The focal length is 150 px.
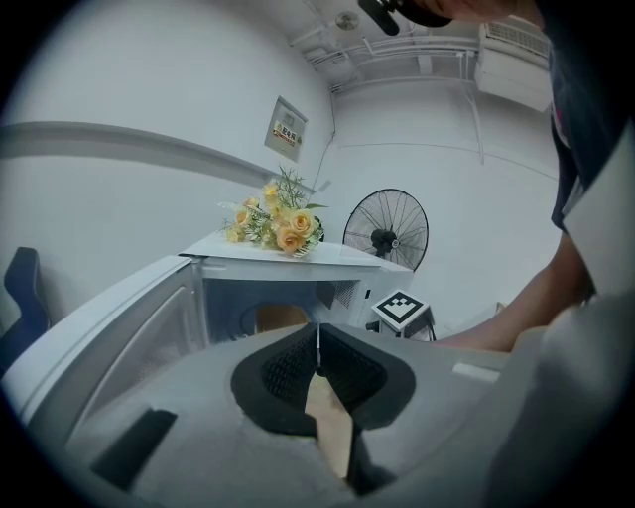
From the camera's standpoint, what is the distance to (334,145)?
5.612 ft

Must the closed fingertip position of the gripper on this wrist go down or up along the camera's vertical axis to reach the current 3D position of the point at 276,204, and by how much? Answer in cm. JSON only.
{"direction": "up", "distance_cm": 13.1}

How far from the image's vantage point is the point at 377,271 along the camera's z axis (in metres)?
0.306

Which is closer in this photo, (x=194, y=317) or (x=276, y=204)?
(x=194, y=317)

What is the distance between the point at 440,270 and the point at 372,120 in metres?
1.844

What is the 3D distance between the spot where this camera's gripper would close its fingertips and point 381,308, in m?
0.140

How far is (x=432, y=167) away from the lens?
1.137 m

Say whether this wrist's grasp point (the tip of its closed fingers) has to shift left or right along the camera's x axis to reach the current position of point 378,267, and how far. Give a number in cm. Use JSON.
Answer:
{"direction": "right", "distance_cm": 12.2}

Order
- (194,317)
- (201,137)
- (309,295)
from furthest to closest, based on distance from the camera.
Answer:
(201,137)
(309,295)
(194,317)

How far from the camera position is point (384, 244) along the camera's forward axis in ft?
3.604

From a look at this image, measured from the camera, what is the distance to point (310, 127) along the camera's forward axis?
1435 mm

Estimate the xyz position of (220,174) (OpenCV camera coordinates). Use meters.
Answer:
(-0.771, -0.618, 0.998)

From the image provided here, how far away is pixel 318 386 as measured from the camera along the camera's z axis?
0.249 m

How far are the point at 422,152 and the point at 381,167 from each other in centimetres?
45.7

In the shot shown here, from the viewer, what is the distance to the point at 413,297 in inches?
8.00

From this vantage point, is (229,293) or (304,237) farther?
(229,293)

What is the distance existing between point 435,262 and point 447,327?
2.202 feet

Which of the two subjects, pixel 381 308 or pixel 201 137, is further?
pixel 201 137

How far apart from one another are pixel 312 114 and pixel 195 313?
6.829 ft

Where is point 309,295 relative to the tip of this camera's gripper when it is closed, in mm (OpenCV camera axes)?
(-37, 98, 392)

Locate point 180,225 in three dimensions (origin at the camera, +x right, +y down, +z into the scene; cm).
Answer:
(-99.9, -18.7, 85.7)

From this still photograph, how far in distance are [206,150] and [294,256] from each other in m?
1.178

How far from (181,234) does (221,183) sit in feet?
1.677

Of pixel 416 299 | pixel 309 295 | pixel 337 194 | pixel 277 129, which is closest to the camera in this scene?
pixel 416 299

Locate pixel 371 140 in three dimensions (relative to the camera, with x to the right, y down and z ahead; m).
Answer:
(0.630, -1.293, 1.454)

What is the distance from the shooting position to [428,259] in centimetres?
122.0

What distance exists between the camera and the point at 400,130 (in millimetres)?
1258
